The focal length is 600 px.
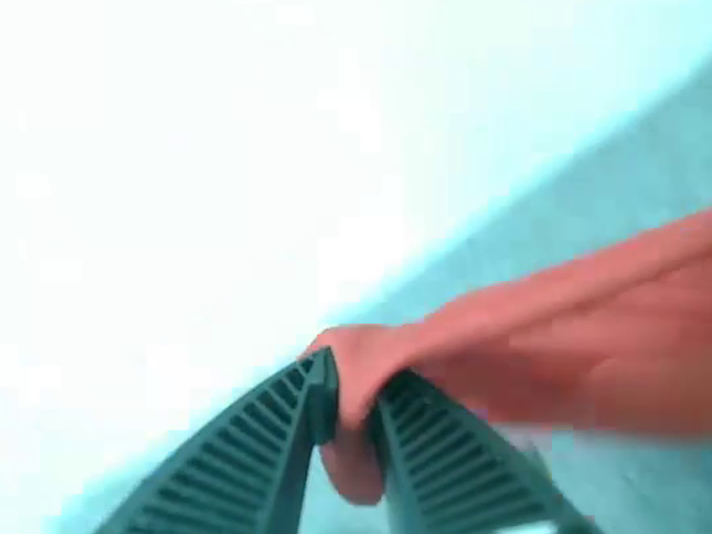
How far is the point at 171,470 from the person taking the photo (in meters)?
0.09

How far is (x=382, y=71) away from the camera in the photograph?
48.0 cm

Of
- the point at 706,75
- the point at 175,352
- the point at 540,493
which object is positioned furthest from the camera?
the point at 175,352

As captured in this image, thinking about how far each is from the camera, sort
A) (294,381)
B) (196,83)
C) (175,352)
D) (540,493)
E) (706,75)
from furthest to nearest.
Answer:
(175,352), (706,75), (196,83), (294,381), (540,493)

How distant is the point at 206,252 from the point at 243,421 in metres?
0.45

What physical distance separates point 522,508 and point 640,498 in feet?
1.08

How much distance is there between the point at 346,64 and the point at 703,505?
0.38 meters

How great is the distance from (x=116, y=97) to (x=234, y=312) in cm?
22.8

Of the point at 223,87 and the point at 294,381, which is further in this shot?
the point at 223,87

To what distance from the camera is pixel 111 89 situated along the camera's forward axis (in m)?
0.45

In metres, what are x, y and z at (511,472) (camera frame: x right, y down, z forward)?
(0.024, 0.031, 0.091)

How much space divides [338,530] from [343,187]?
280 mm

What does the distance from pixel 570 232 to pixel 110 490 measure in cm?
52.4

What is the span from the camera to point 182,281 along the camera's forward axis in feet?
1.83

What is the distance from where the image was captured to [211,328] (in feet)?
1.96

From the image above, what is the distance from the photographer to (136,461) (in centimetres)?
64.0

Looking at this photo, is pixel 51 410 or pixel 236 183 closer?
pixel 236 183

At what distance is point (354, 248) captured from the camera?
576 mm

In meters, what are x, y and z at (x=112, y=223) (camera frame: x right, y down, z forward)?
(-0.202, -0.037, 0.509)

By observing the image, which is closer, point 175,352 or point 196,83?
point 196,83

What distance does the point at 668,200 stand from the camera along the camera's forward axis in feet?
1.51

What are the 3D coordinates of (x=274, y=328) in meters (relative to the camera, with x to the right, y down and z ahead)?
(-0.083, 0.062, 0.612)

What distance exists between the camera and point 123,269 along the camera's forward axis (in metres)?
0.54
